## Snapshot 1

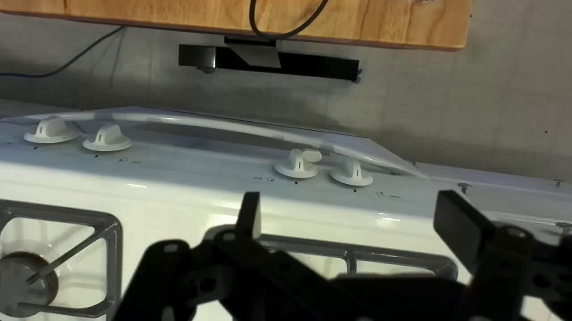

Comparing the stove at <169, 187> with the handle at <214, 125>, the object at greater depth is the handle.
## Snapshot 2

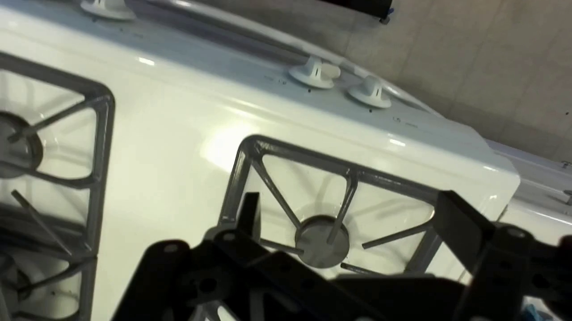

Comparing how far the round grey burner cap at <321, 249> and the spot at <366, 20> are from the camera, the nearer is the round grey burner cap at <321, 249>.
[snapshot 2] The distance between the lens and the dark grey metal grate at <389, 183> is 367mm.
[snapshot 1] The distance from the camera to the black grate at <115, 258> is 392mm.
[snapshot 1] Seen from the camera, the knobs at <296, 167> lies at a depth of 417mm.
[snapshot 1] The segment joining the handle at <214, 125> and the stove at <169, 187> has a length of 149mm.
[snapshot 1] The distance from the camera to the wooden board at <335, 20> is 379mm.
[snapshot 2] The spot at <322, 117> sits 345mm from the camera.
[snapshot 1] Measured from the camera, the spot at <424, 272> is 396mm away.
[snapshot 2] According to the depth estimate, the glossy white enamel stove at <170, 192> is 394mm from the camera.
